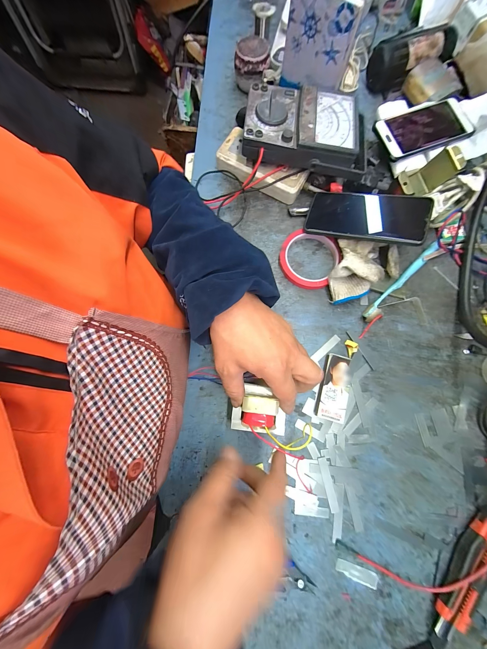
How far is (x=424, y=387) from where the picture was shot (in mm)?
327

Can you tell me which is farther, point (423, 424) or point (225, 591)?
point (423, 424)

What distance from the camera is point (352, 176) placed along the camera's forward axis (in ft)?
1.17

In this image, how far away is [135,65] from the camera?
1458 millimetres

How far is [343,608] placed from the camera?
274mm

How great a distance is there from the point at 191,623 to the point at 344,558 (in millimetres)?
237

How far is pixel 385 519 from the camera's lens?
0.29 meters

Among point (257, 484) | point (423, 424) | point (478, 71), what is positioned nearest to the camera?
point (257, 484)

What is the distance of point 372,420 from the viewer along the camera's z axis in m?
0.32

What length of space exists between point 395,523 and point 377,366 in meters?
0.20

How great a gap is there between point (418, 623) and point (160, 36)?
243.6 centimetres

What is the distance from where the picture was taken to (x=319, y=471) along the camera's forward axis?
30.4cm

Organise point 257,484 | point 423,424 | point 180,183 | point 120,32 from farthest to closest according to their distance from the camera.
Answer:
point 120,32
point 423,424
point 180,183
point 257,484

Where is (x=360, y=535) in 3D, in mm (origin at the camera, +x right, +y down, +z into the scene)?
(150, 269, 289)

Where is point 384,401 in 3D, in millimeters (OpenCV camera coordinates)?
(201, 109, 324)

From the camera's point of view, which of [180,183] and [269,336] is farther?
[180,183]

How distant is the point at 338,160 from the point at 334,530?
506 mm

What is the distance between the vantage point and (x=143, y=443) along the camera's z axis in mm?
206

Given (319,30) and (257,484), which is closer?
(257,484)

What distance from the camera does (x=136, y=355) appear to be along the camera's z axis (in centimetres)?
20.1

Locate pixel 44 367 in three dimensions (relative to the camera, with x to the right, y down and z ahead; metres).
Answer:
(-0.124, 0.027, 0.142)

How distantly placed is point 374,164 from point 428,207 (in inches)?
5.40

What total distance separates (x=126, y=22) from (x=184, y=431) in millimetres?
2104
